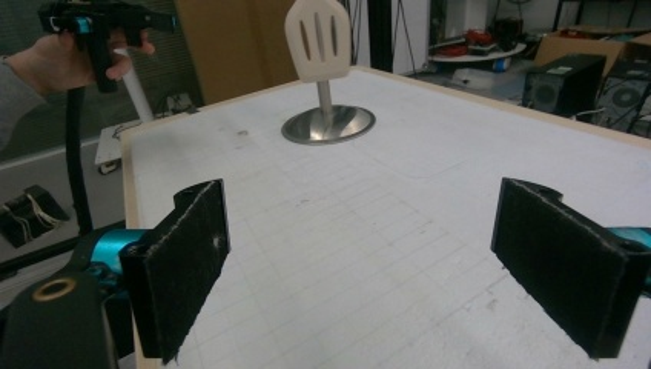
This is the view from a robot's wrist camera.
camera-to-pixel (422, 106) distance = 54 cm
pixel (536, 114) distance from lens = 47 cm
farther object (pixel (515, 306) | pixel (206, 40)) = Pixel (206, 40)
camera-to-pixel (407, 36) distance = 258 cm
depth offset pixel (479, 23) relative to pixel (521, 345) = 291 cm
